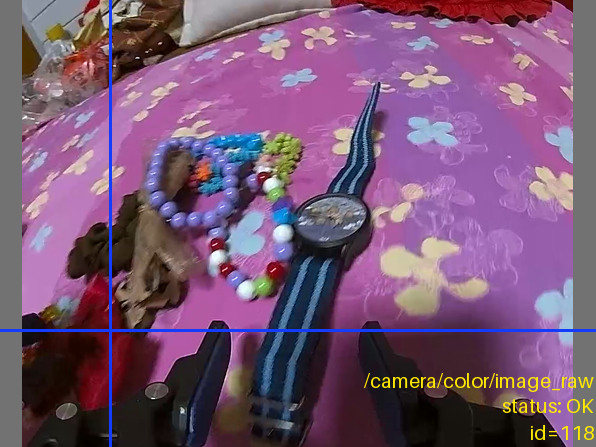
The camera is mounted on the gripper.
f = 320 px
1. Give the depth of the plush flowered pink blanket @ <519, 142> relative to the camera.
0.181 meters.
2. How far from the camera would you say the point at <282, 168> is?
0.198 meters.
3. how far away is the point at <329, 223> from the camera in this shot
0.153 meters.
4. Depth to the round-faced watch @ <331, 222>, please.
0.153 meters.
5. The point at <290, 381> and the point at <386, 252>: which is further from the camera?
The point at <386, 252>.
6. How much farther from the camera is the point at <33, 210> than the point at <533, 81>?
0.070 meters.
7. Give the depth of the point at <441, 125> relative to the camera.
0.207 meters.
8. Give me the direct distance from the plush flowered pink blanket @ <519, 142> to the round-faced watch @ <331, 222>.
0.156 meters.
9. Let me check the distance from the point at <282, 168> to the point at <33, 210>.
0.334 meters.
